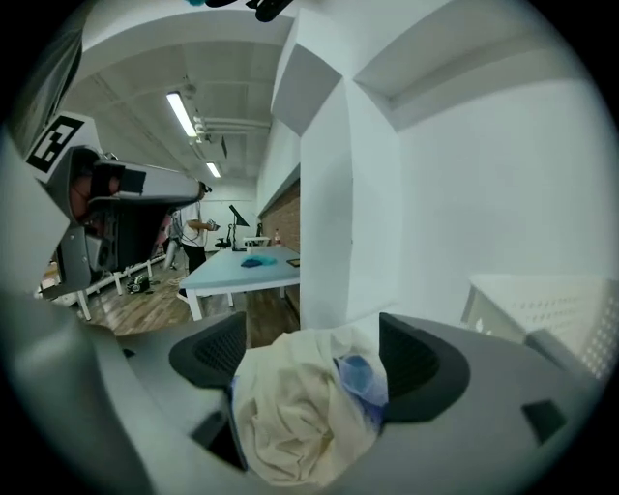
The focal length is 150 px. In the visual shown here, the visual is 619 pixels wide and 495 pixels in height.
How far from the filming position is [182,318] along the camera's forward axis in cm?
137.9

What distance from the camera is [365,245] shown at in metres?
0.346

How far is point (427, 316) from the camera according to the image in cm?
31.7

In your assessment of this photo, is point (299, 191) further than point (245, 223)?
No

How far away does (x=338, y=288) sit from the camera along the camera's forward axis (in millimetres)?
394

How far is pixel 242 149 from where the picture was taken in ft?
10.417

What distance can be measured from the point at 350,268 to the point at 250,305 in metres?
1.822

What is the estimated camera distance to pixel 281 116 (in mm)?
565

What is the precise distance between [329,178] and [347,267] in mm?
265

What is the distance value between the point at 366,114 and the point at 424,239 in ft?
1.253

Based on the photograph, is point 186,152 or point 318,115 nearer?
point 318,115

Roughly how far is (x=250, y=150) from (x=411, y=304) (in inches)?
164.02

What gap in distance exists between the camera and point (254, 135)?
2.571 m

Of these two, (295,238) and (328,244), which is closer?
(328,244)

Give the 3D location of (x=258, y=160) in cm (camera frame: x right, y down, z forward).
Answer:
(-141.6, -242.6, 366.7)

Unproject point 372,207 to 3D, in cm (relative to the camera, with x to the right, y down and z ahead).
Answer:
(16.0, -9.6, 34.3)

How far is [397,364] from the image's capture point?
0.196 ft
